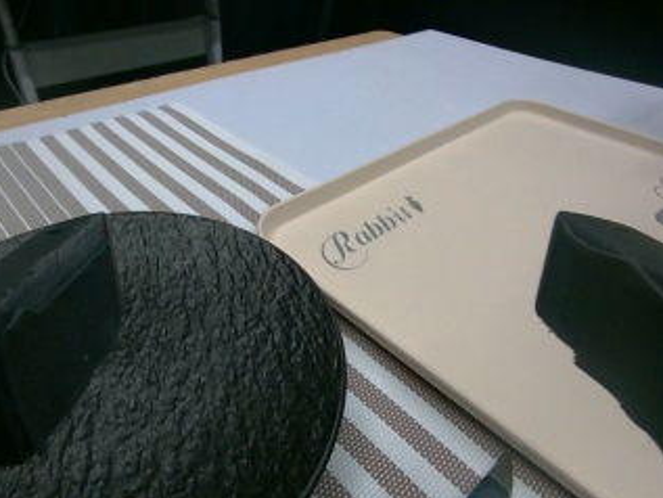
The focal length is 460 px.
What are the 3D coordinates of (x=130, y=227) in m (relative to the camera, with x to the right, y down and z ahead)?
(-0.117, -0.013, 0.256)

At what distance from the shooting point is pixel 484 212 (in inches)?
13.46

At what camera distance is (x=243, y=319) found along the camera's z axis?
0.222 m

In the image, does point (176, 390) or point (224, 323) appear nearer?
point (176, 390)

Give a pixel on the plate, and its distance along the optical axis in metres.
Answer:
(199, 344), 0.210 metres

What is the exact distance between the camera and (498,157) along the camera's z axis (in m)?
0.416

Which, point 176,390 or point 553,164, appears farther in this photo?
point 553,164

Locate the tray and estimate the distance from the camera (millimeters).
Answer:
[503,239], 317 millimeters

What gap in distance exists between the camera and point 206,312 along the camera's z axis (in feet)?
0.736

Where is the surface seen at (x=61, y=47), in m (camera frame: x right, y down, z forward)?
(-0.871, -0.652, 1.394)

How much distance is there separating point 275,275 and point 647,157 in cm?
39.3

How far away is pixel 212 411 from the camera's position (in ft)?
0.601

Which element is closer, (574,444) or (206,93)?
(574,444)

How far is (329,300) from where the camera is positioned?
24.4 centimetres

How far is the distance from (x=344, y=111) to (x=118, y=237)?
0.295 metres

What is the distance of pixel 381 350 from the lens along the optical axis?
232 millimetres

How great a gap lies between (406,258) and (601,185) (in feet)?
0.700

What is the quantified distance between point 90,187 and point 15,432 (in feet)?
0.984

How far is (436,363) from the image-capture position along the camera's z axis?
22.6 cm
